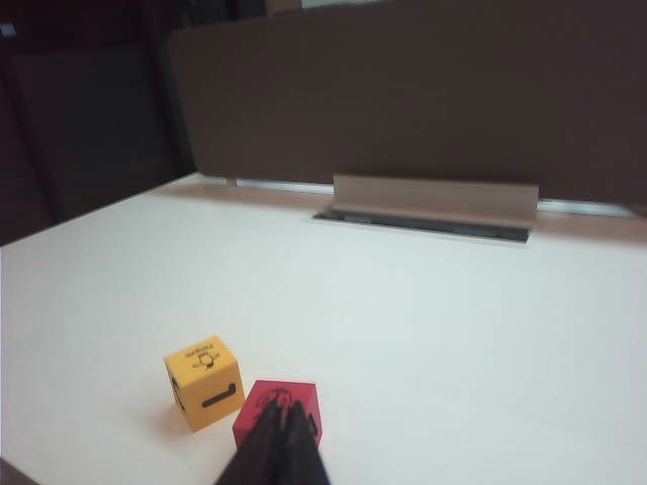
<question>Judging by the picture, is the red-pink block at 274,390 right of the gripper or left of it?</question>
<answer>left</answer>
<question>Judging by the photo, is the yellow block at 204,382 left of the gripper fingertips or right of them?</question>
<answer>left</answer>
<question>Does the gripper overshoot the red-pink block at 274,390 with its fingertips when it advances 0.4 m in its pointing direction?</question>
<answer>yes</answer>
